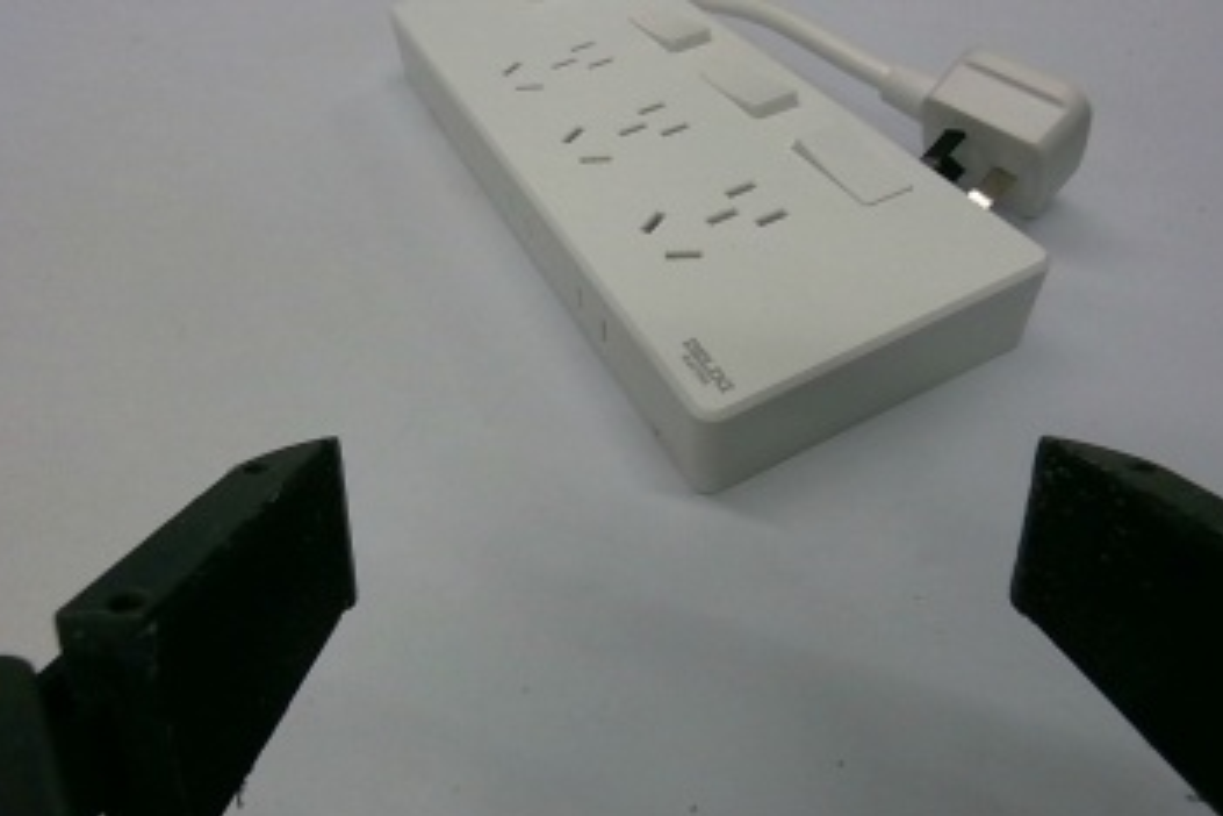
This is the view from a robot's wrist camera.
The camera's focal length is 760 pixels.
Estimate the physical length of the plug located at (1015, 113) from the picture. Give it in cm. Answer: 3.9 cm
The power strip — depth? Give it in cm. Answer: 15.9 cm
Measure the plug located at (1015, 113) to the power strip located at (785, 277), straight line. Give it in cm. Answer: 7.3 cm
